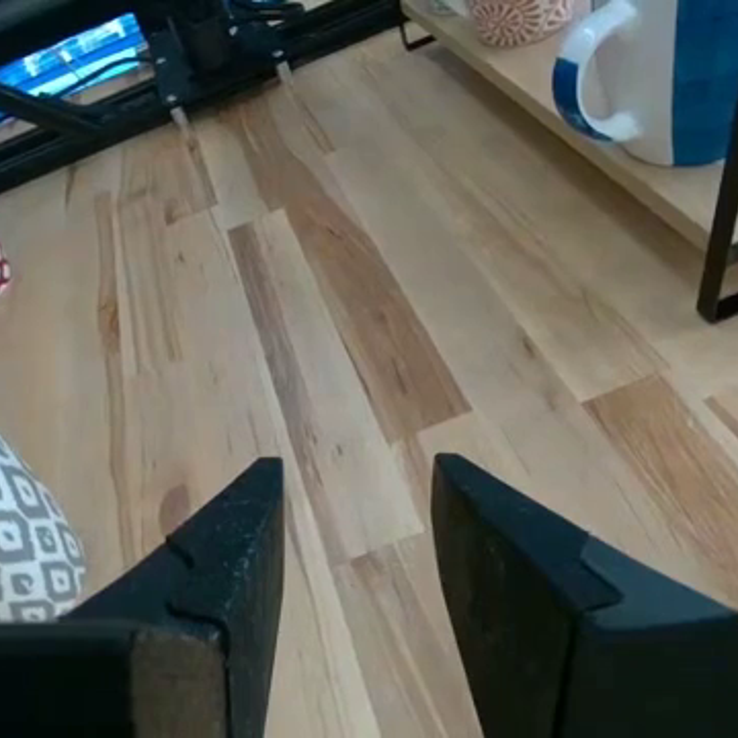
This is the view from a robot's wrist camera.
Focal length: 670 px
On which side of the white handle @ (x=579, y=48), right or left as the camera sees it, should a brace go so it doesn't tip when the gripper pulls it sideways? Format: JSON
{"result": "left"}
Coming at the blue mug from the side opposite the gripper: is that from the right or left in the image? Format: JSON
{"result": "right"}
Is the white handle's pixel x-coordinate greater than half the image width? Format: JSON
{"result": "yes"}
